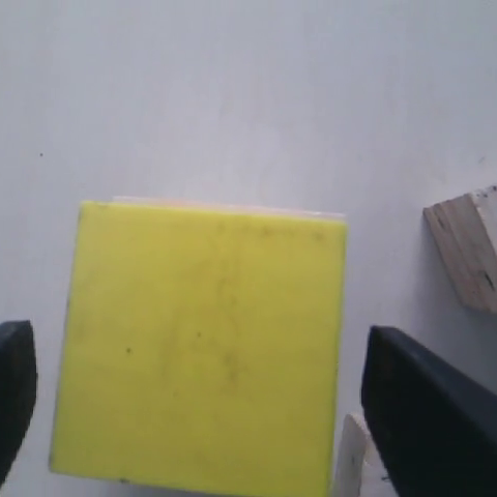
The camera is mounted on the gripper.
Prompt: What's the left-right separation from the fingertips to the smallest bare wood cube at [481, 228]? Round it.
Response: right: 11 cm

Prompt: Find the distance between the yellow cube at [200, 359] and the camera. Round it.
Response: 11 cm

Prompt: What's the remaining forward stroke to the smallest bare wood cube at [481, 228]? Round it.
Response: 8 cm

